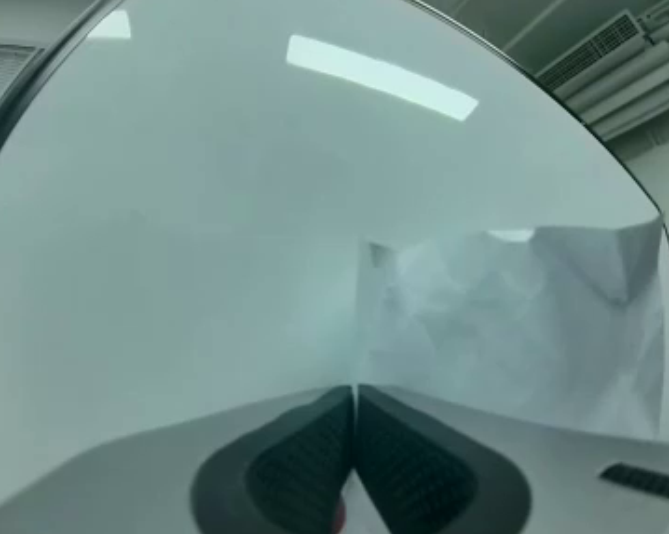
- the surface at (250, 177) further from lens than the surface at (459, 216)
Options: Yes | No
- No
- Give me the depth of the surface at (159, 272).
Options: 170 mm | 109 mm
- 109 mm
- How far is the surface at (131, 40) from where the picture was taken?
Options: 225 mm | 124 mm
- 124 mm
